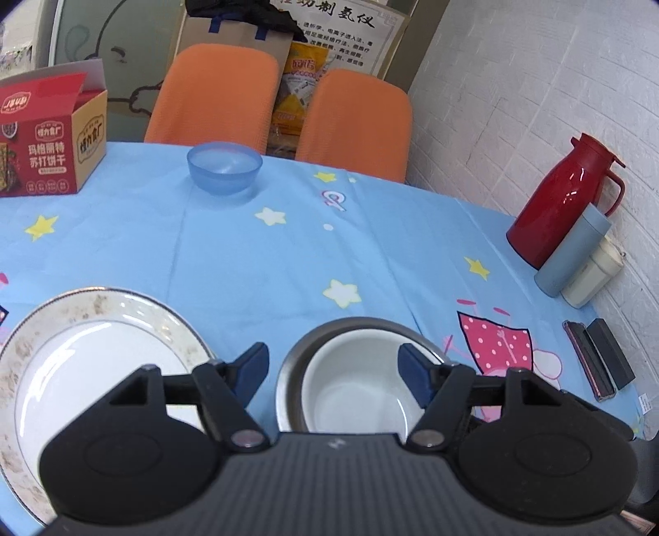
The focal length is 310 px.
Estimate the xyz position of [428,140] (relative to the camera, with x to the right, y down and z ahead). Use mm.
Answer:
(342, -518, 1086)

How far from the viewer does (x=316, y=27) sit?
0.968 meters

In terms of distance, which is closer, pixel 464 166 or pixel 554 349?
pixel 554 349

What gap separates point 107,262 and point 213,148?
0.724 ft

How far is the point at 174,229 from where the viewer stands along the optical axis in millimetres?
293

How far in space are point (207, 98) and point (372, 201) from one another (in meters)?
0.614

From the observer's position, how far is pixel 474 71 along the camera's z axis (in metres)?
0.819

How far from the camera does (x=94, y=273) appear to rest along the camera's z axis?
0.216m

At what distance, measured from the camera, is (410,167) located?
47.47 inches

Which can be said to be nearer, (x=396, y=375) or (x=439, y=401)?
(x=439, y=401)

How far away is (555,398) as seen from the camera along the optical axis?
0.225ft

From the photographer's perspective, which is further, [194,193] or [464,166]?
[464,166]

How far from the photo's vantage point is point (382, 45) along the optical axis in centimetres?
106.9

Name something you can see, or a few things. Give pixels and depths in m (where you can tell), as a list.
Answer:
- white bowl (354, 388): 0.229 m
- red snack box (50, 140)
- red thermos (564, 210): 0.462 m
- cream container (593, 278): 0.428 m
- gold-rimmed white plate (82, 371)
- blue bowl (225, 167)

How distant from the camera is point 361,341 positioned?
215 millimetres

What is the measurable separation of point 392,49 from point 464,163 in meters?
0.690

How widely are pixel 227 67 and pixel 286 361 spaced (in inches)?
33.43

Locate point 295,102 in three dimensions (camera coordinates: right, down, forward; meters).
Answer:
(-0.178, -0.682, 1.076)
